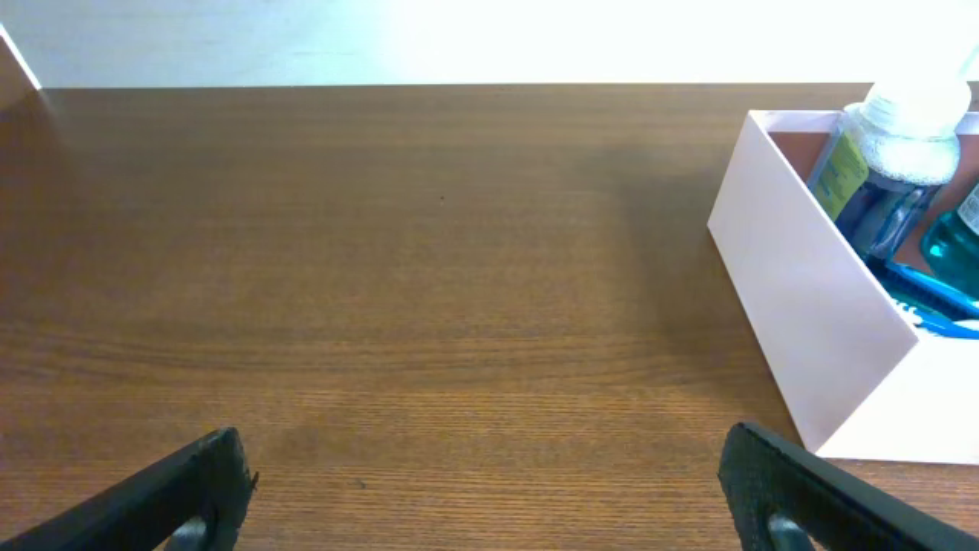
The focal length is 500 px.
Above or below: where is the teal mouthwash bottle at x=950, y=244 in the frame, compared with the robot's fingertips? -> above
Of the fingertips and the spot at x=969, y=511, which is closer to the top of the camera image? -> the fingertips
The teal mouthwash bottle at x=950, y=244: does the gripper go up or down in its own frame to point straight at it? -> down
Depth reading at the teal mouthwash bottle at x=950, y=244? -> around 0.330 m
